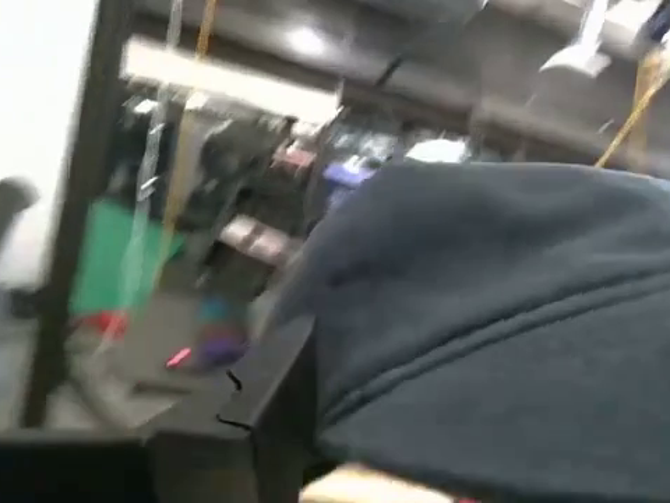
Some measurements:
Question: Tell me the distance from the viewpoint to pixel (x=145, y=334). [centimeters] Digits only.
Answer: 126.0

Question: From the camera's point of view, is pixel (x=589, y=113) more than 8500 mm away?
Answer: no

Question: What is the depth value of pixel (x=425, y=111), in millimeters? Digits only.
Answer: 3750

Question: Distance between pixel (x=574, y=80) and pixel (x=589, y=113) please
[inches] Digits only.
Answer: 12.0

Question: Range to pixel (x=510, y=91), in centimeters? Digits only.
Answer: 366.3

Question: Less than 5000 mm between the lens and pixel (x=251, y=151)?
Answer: yes

